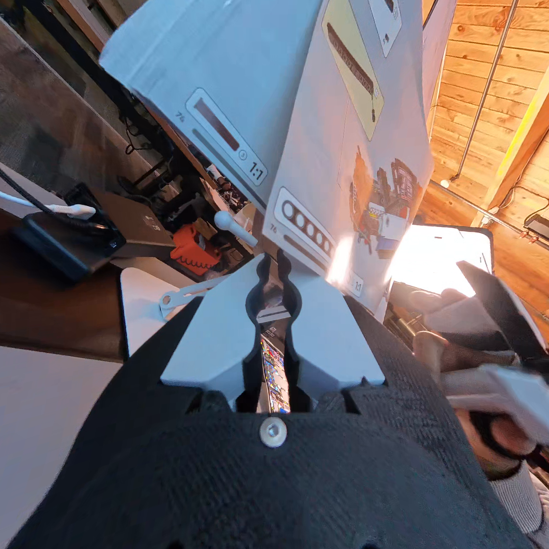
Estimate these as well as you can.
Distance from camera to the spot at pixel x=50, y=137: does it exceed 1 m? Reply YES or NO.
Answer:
YES
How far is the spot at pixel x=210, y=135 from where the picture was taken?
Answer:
9.2 cm
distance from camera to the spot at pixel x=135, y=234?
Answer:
23.4 cm
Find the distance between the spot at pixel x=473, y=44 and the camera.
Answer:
220.0 cm
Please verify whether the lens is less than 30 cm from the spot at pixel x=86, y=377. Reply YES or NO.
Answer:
YES
